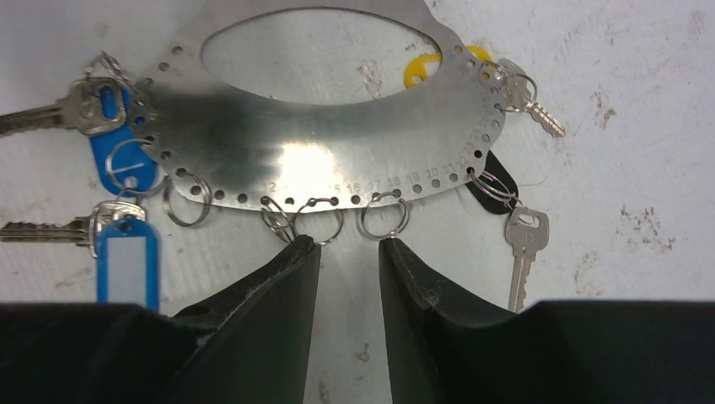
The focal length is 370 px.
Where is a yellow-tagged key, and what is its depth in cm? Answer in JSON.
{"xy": [416, 71], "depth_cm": 18.3}
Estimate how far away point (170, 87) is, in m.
0.160
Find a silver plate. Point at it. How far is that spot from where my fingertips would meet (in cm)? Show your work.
Where the fingertips would meet: at (347, 246), depth ≈ 14.9 cm
Silver plate: at (284, 151), depth ≈ 16.4 cm
Forward = object depth - fingertip depth = 16.4 - 14.9 = 1.5 cm
Right of the fingertips ≈ -2.8 cm
Down from the fingertips ≈ -4.1 cm
Total distance = sqrt(forward^2 + right^2 + down^2) = sqrt(1.5^2 + (-2.8)^2 + (-4.1)^2) = 5.2 cm
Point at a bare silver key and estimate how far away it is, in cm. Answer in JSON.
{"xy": [527, 225], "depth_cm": 18.6}
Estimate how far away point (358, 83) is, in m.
0.178
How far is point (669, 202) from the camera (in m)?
0.205
